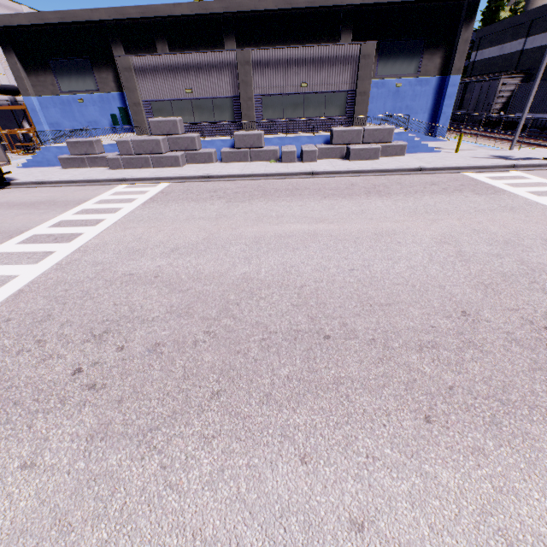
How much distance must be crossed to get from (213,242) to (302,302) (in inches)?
159

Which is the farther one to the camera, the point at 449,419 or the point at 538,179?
the point at 538,179

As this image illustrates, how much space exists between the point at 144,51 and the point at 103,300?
28.4m

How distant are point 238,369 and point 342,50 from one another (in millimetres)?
21451

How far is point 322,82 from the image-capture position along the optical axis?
18.7m

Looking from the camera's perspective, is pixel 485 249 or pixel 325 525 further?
pixel 485 249

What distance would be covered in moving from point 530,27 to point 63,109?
49852mm

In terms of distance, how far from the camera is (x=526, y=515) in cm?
270

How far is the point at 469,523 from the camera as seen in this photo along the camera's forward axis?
8.76ft

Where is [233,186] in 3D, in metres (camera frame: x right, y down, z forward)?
(-2.08, -4.54, 14.33)

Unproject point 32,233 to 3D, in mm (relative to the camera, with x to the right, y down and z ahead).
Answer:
(-8556, -1413, 9727)

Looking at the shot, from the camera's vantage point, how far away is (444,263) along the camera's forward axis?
6.86 meters

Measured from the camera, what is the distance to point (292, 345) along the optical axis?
4.73m

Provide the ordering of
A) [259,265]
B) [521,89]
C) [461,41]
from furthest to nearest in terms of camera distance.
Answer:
1. [521,89]
2. [461,41]
3. [259,265]

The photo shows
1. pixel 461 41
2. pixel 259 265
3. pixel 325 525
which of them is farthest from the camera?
pixel 461 41

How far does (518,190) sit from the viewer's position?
11.9m

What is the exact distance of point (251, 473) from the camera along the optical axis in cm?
311

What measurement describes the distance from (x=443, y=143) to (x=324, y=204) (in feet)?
64.7

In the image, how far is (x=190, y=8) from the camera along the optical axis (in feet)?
73.2

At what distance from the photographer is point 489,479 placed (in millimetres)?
2967

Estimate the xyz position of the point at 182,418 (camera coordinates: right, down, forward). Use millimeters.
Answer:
(-1230, 1957, 3695)

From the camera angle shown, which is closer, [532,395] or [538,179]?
[532,395]

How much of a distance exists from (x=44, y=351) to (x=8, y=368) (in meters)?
0.51
